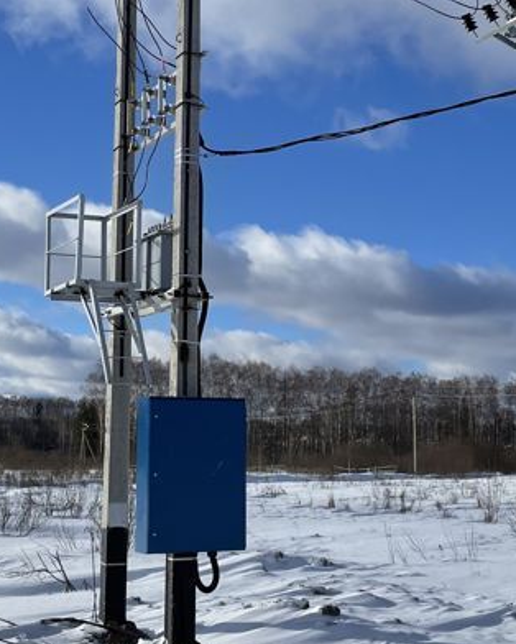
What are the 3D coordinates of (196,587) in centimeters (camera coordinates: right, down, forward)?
(-53, 224, 1084)

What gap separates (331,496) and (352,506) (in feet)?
10.7

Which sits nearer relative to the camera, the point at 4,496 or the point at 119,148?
the point at 119,148

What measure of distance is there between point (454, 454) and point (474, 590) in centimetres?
5793

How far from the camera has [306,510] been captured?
29146 mm

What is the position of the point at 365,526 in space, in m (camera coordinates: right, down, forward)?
(2.04, 3.84, 24.15)

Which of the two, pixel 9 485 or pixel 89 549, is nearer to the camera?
pixel 89 549

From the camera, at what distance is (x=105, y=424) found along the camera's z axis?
39.7 feet

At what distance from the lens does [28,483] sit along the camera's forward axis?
3811 centimetres

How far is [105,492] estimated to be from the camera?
12098 mm

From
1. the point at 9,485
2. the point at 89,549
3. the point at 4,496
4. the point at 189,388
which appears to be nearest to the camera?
the point at 189,388

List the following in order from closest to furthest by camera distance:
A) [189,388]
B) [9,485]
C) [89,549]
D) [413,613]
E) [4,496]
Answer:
[189,388] → [413,613] → [89,549] → [4,496] → [9,485]

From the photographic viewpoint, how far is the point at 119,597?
39.0 ft

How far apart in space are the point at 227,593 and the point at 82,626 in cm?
253

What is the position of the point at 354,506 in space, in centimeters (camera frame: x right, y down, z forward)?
(228, 435, 3024)

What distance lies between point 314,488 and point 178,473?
3073cm

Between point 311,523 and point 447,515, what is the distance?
3.01 m

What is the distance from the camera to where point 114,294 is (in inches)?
456

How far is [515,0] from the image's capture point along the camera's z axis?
13670mm

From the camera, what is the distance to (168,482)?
33.9ft

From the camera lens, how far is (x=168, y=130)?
1172cm

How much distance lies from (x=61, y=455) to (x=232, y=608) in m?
54.6

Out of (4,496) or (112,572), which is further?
(4,496)
